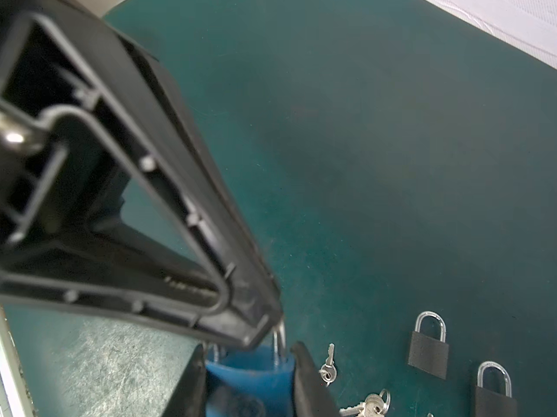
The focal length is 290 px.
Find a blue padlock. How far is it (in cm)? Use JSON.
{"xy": [248, 376], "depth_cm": 7.7}
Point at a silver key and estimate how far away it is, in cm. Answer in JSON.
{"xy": [332, 369], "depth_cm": 27.2}
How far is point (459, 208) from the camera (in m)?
0.33
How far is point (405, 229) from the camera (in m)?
0.32
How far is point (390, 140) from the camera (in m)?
0.37
